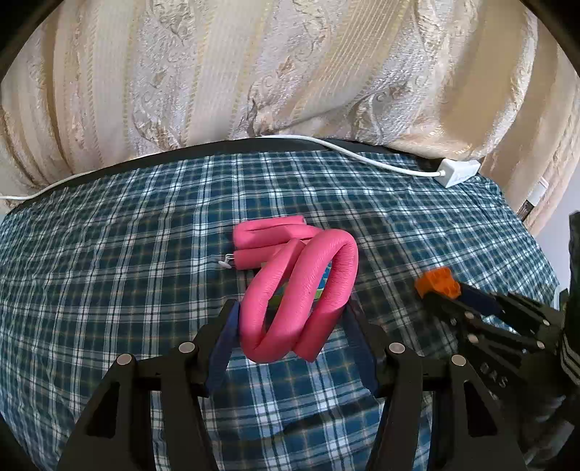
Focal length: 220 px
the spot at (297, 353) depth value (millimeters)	106
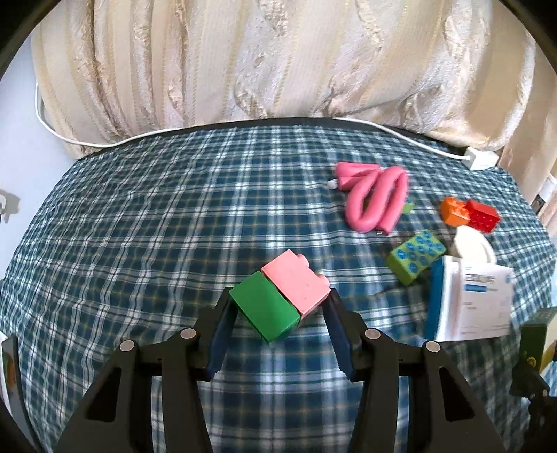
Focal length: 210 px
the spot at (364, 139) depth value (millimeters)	323
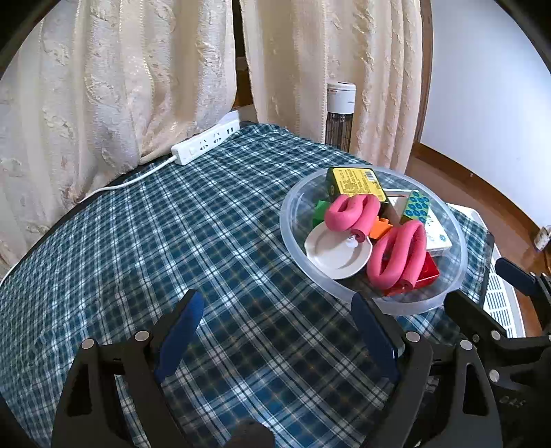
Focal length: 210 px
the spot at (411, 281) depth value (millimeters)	148
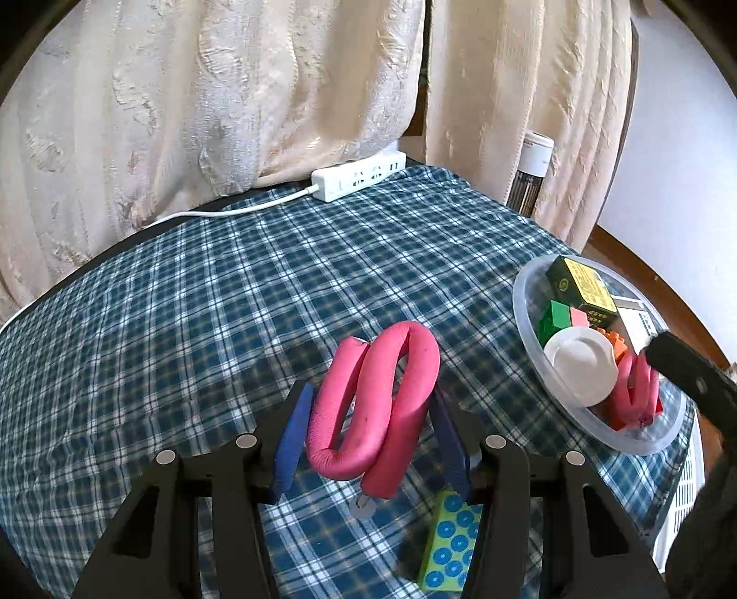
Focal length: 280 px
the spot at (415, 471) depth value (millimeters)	149
